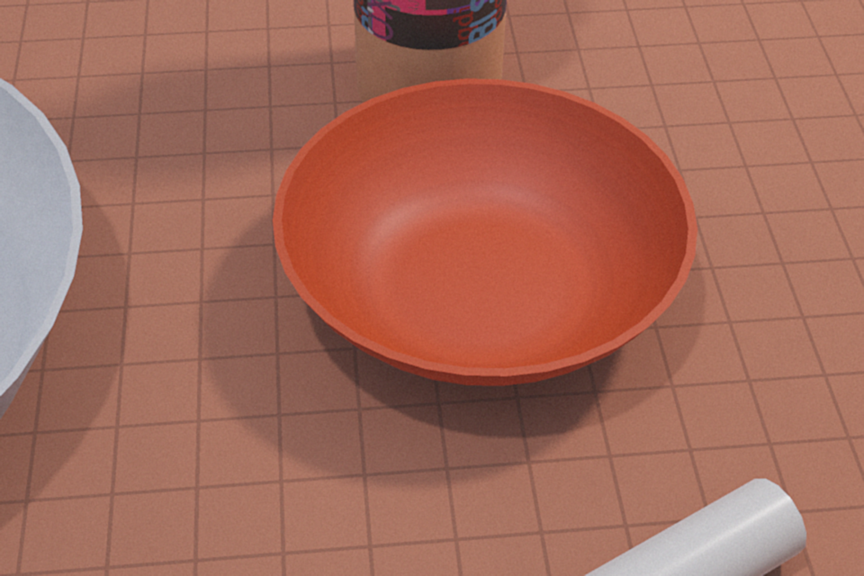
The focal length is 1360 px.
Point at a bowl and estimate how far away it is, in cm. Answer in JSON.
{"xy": [484, 230], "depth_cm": 49.8}
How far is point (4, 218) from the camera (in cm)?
49.3
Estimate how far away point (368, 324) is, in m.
0.458
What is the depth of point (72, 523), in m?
0.416
